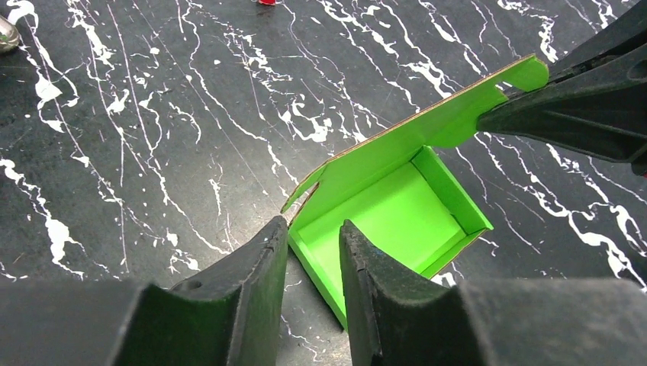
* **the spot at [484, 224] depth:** 0.247 metres
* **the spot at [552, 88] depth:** 0.168 metres
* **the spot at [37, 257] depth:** 0.200 metres
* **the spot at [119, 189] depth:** 0.222 metres
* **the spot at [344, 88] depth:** 0.286 metres
